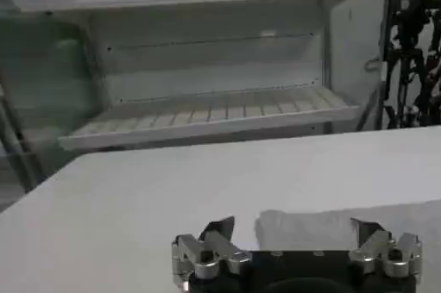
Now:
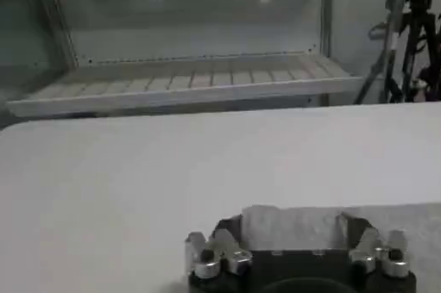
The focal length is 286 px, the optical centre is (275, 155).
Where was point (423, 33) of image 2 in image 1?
[413, 66]
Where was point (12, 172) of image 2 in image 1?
[90, 190]
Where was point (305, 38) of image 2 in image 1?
[307, 72]
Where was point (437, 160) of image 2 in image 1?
[408, 173]
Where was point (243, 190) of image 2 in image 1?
[260, 199]
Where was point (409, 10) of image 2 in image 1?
[400, 46]
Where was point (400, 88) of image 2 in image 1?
[396, 114]
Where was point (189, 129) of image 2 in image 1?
[215, 156]
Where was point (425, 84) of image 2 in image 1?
[417, 110]
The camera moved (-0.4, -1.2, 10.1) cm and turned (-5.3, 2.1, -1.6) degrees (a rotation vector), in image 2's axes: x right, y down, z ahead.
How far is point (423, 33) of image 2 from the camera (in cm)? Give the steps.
In image 1: (413, 66)
Lens distortion: small
Without the rotation = (413, 66) rotated by (5.3, -2.1, 1.6) degrees = (407, 42)
Disparity in x = 407 - 423 = -16 px
Pixels from centre = 407 - 275 = 132 px
Depth = (focal length * move right - pixels from centre * move ahead) / disparity = (286 * (-0.4) - 132 * 10.1) / (-16) = (-114.4 - 1333.2) / (-16) = -1447.6 / (-16) = 90.5 cm
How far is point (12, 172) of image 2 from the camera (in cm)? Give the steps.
In image 1: (90, 190)
Lens distortion: small
Without the rotation = (90, 190) rotated by (5.3, -2.1, 1.6) degrees = (75, 159)
Disparity in x = 75 - 12 = 63 px
Pixels from centre = 75 - 275 = -200 px
Depth = (focal length * move right - pixels from centre * move ahead) / disparity = (286 * (-0.4) - (-200) * 10.1) / 63 = (-114.4 - (-2020)) / 63 = 1905.6 / 63 = 30.2 cm
